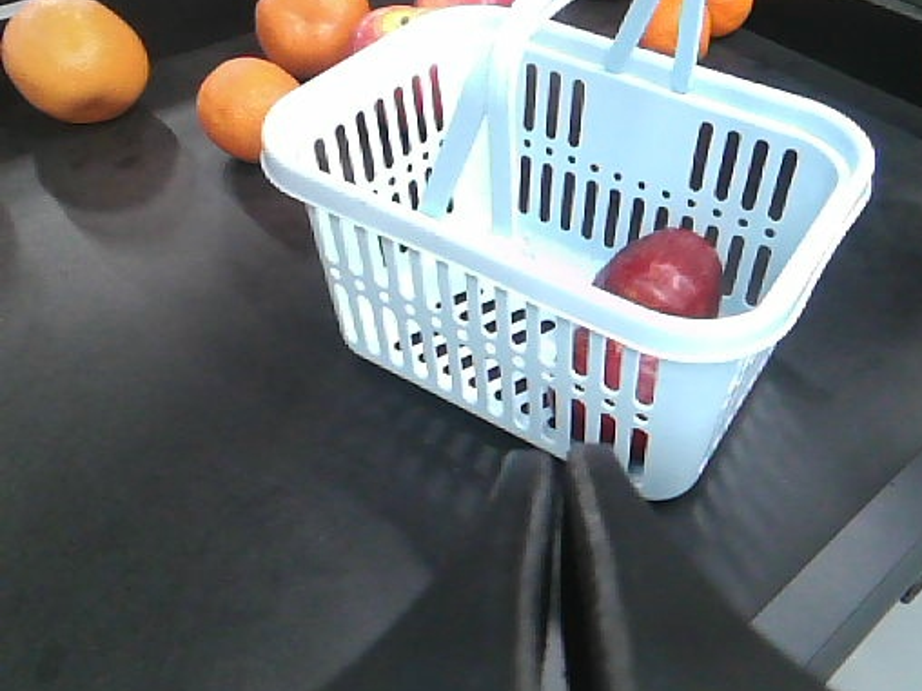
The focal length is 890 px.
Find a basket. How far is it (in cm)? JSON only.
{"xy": [763, 122], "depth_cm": 47.5}
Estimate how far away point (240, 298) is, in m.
0.567
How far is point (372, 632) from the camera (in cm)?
40.9
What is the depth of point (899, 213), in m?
0.648
